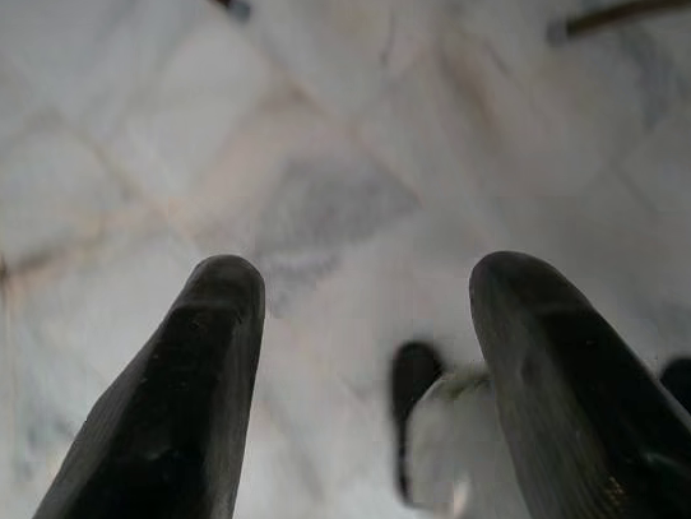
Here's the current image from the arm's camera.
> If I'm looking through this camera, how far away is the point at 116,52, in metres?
Close to 0.775 metres.
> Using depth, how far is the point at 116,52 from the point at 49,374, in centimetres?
Roughly 48.3 centimetres.
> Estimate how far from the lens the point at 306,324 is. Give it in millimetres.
Roughly 674 millimetres from the viewpoint.
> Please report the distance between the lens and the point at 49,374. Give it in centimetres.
Roughly 70.5 centimetres.
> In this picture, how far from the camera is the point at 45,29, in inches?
That's 32.0 inches.
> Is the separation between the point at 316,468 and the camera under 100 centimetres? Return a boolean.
True
